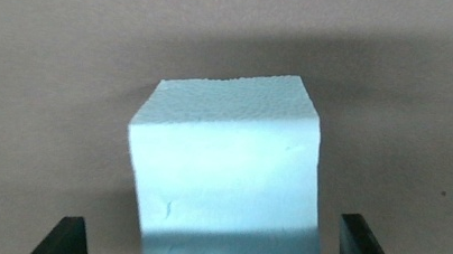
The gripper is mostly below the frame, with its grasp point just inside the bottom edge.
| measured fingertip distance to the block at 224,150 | 2.4 in |
